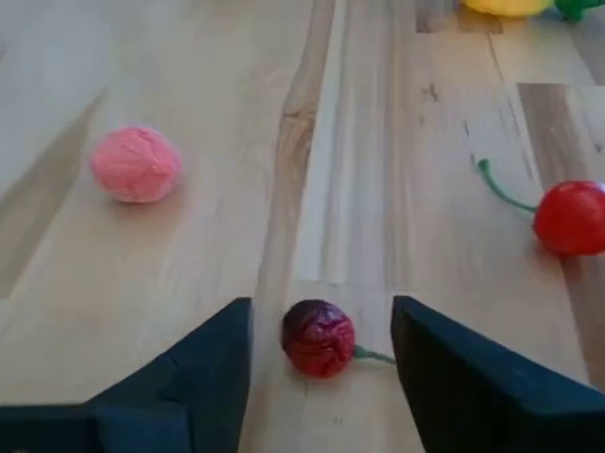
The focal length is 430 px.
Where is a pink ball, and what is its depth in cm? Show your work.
Pixel: (135, 163)
Opposite edges: (106, 135), (166, 194)
Size in pixels = sqrt((166 - 106)^2 + (194 - 135)^2) = 84 px
Real size ≈ 2.8 cm
Distance = focal length * real size / size in pixels = 430 * 2.8 / 84 = 14.3 cm
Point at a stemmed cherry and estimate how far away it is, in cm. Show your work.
Pixel: (580, 217)
Opposite edges: (545, 247), (558, 183)
Size in pixels = sqrt((558 - 545)^2 + (247 - 183)^2) = 65 px
Real size ≈ 2.1 cm
Distance = focal length * real size / size in pixels = 430 * 2.1 / 65 = 13.9 cm
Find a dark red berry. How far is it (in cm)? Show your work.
Pixel: (319, 339)
Opposite edges: (314, 300), (322, 378)
Size in pixels = sqrt((322 - 314)^2 + (378 - 300)^2) = 78 px
Real size ≈ 2.1 cm
Distance = focal length * real size / size in pixels = 430 * 2.1 / 78 = 11.6 cm
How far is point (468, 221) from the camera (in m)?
0.152
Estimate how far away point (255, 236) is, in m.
0.154
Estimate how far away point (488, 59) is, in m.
0.206
